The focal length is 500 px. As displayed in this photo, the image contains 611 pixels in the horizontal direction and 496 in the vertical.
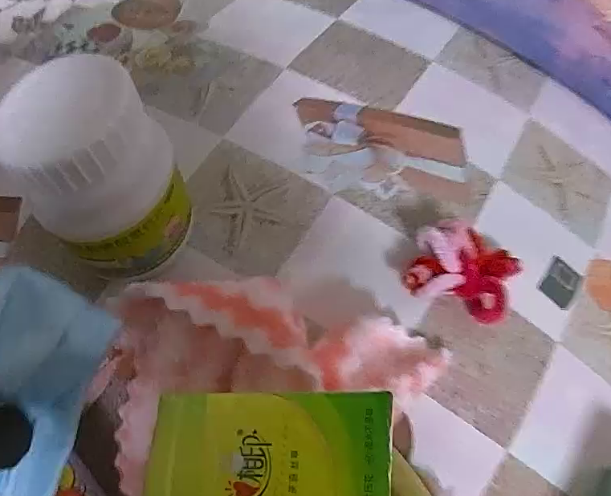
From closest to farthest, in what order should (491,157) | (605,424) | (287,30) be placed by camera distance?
(605,424), (491,157), (287,30)

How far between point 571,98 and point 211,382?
0.294 meters

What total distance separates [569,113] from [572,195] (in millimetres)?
69

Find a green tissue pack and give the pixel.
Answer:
(268,477)

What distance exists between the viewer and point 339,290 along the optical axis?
0.227 metres

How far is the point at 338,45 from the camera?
11.62 inches

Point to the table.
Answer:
(529, 369)

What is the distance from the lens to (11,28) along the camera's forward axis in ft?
1.016

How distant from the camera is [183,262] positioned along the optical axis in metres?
0.230

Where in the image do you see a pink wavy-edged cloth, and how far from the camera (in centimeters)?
(248, 321), 16.3 centimeters

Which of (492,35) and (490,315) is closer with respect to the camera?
(490,315)

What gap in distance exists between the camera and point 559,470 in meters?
0.197

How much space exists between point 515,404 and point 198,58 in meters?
0.260

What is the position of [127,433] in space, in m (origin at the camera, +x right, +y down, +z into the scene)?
(-0.067, 0.068, 0.167)

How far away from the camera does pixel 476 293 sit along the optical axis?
21.6 cm

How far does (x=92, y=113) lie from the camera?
0.460ft

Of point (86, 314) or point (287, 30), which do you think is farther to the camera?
point (287, 30)

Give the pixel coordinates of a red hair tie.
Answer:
[461,277]

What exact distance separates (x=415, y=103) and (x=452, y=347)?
14.3cm

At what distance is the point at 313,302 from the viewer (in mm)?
224

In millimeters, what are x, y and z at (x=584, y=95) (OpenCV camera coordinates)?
(190, -117, 292)
